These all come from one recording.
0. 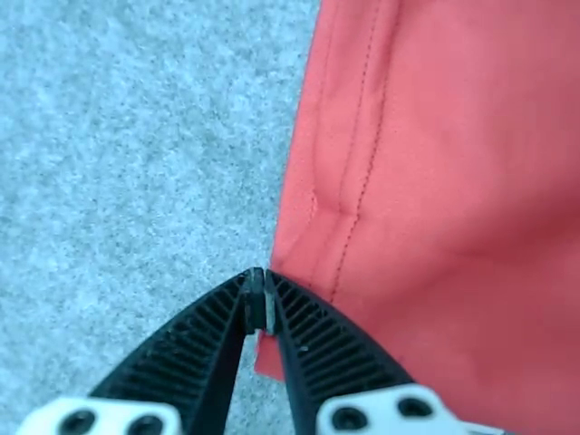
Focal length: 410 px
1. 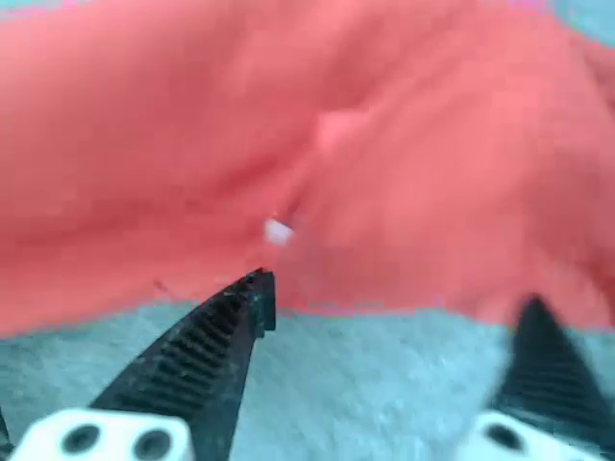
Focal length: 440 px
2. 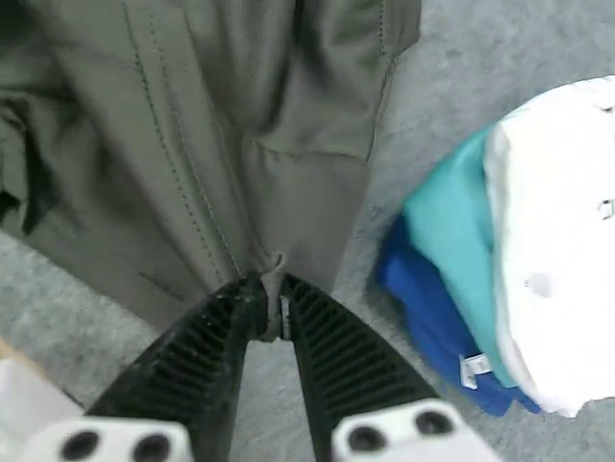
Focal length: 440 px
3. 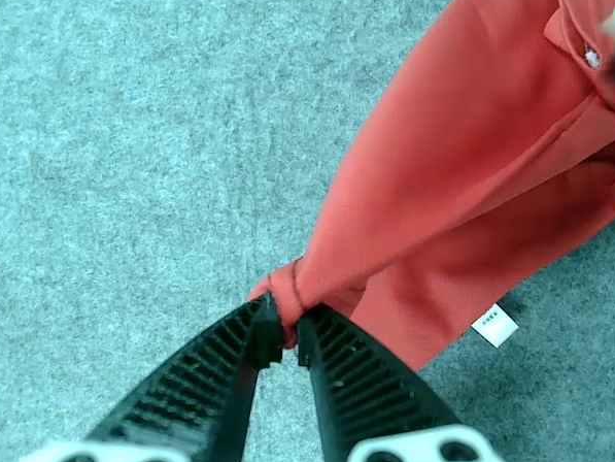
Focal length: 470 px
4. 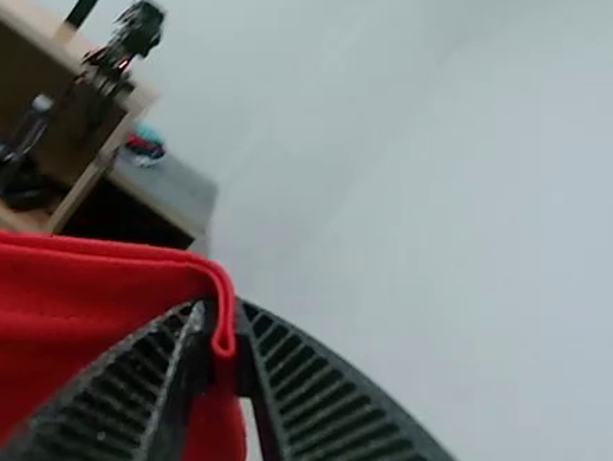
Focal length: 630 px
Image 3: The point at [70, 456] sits 74 mm from the camera.
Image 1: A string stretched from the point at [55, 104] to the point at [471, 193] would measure 133 mm.
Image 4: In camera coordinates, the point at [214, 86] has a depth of 1788 mm.
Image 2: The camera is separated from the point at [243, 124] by 201 mm.
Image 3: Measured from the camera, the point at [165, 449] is 76 mm away.
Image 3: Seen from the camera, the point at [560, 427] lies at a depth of 222 mm.
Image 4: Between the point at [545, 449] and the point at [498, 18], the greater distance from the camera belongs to the point at [498, 18].
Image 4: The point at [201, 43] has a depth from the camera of 1753 mm.
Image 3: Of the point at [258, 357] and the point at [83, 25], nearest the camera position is the point at [258, 357].
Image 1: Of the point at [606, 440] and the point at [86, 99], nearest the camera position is the point at [606, 440].
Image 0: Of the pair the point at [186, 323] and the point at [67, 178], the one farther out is the point at [67, 178].
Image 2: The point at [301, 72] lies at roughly 207 mm from the camera.
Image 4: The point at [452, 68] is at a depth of 1243 mm.
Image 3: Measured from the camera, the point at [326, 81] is 259 mm away.
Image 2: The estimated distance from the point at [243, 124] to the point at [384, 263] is 105 mm.
